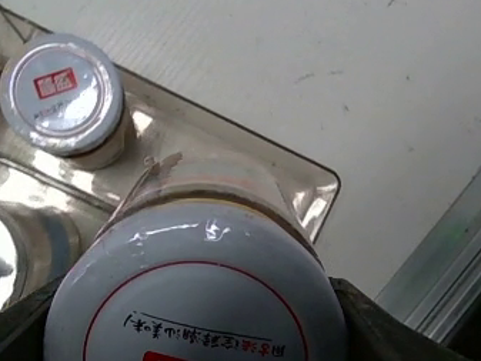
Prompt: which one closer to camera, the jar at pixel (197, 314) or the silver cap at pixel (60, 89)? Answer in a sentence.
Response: Of the two, the jar at pixel (197, 314) and the silver cap at pixel (60, 89), the one nearest the camera is the jar.

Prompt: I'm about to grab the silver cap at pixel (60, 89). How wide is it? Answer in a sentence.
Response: The width across the silver cap at pixel (60, 89) works out to 6.0 cm.

